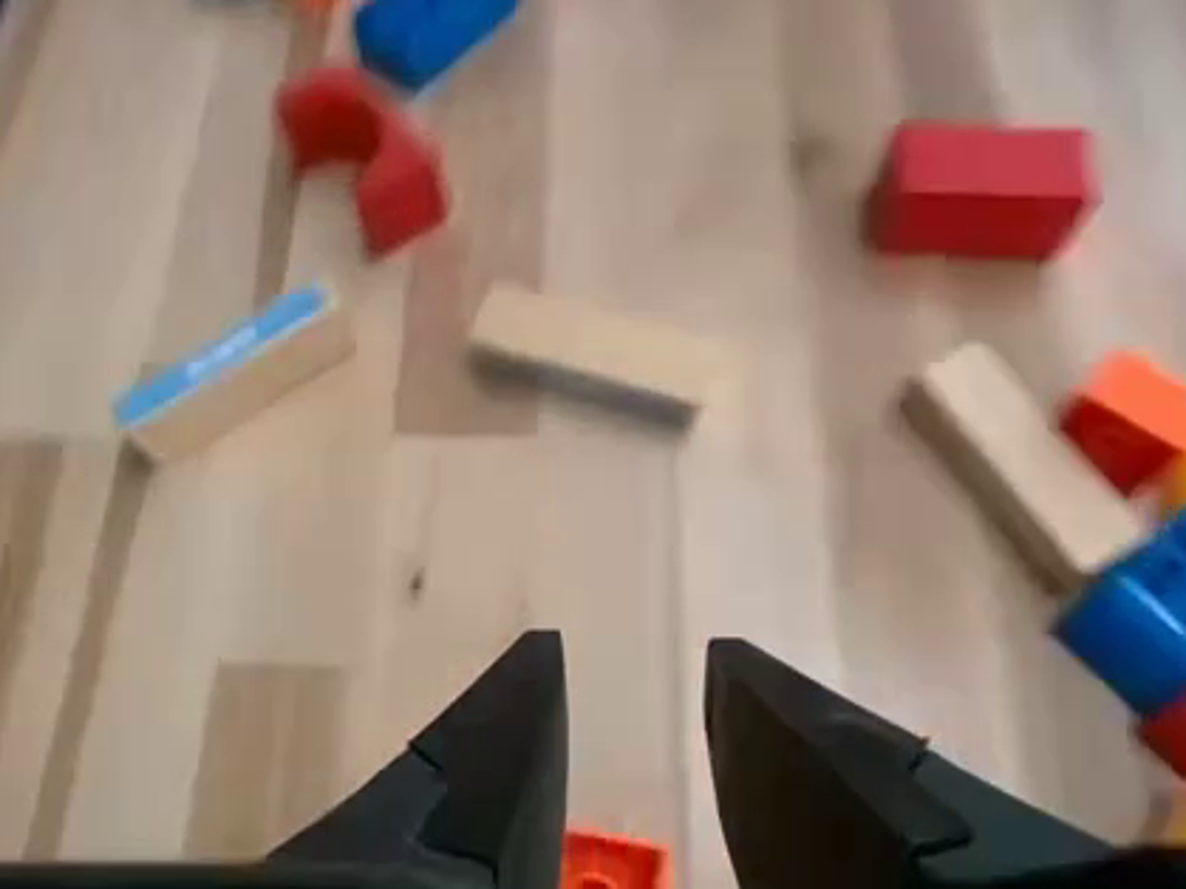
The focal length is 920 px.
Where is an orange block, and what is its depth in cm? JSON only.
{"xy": [1139, 420], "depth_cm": 24.6}
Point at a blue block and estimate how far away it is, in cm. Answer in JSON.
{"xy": [1156, 624], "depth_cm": 23.6}
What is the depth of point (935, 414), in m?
0.274
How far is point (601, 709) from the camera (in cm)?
25.2
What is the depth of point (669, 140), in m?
0.334
